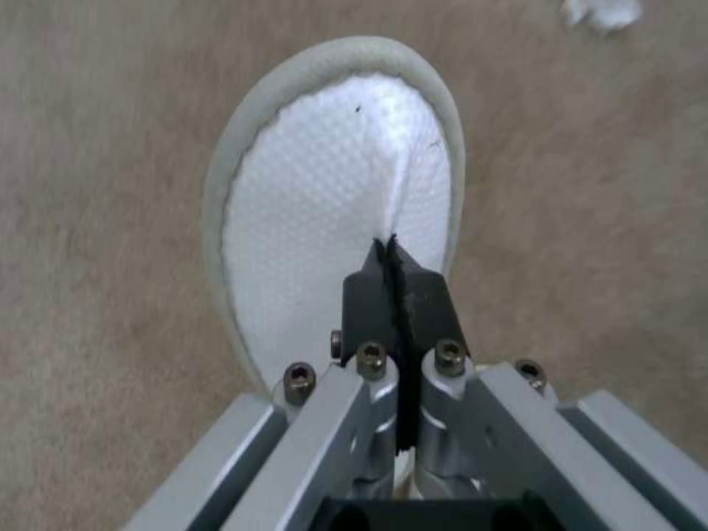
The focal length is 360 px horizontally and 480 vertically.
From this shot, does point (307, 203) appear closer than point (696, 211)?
Yes

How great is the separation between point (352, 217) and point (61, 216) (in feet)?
0.94

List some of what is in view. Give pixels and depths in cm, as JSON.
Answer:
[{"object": "slipper", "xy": [317, 192], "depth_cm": 13.9}]

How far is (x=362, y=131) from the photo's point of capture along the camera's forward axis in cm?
13.2

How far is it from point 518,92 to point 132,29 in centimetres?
39.0

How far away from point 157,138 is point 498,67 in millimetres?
349

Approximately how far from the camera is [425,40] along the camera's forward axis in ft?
1.25

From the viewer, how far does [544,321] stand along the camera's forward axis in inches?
14.05

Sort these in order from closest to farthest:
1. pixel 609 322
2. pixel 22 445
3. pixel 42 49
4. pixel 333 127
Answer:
1. pixel 333 127
2. pixel 22 445
3. pixel 42 49
4. pixel 609 322

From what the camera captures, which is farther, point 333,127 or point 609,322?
point 609,322

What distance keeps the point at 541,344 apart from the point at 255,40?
0.36 metres

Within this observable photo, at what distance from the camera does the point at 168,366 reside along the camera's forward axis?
293mm

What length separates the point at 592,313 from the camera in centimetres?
36.8

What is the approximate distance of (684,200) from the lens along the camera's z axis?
40.9 cm

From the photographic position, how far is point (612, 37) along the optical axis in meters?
0.42

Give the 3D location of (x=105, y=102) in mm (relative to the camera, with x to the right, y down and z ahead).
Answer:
(-219, -109, 315)

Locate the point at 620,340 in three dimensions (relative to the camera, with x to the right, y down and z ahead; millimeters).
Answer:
(276, 58, 369)

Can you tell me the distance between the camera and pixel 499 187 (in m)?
0.37
